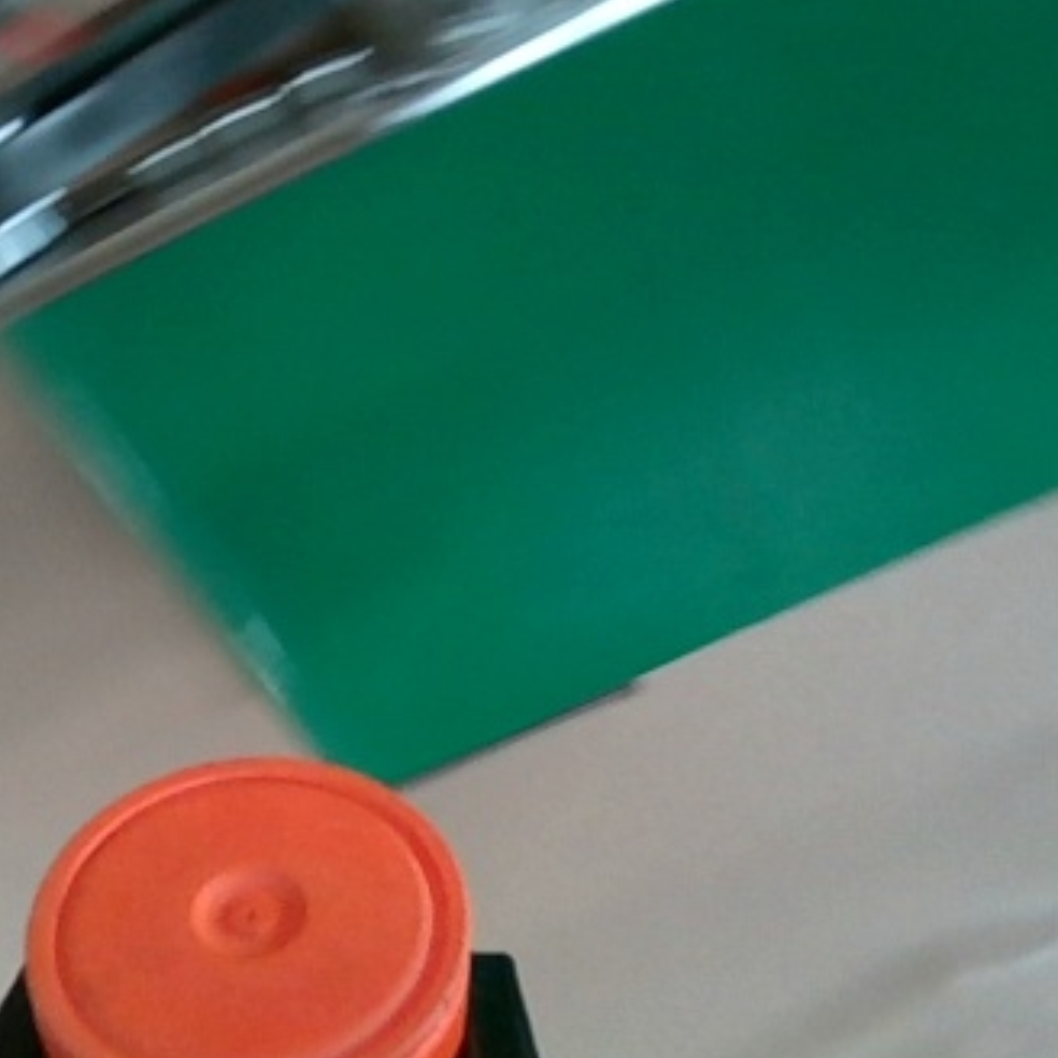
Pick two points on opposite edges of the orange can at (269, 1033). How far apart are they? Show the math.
Real span ~ 4.1 cm
Edge pixels: (43, 1033), (462, 1033)
Span in pixels = 462 - 43 = 419 px
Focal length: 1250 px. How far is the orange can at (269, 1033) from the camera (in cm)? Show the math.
Depth = focal length * real span / span in pixels = 1250 * 4.1 / 419 = 12.2 cm
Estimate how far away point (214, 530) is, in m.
0.248
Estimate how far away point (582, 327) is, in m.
0.230
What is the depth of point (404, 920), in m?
0.125
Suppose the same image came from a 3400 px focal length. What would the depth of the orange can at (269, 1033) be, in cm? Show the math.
Depth = focal length * real span / span in pixels = 3400 * 4.1 / 419 = 33.3 cm
